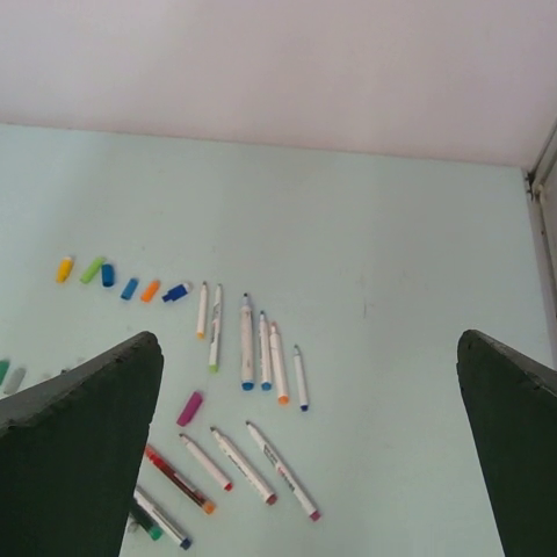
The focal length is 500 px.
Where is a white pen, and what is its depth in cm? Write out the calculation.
Pixel: (263, 443)
Endpoints: (248, 421), (317, 519)
Size in the image = sqrt((317 - 248)**2 + (519 - 421)**2) = 120 px
Actual size ~ 13.2 cm
Depth = focal length * actual size / size in the image = 500 * 13.2 / 120 = 55.0 cm
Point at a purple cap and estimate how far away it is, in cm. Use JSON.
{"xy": [195, 400], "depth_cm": 60.0}
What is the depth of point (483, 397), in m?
0.13
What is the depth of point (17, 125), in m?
0.89
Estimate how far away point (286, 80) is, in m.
0.77
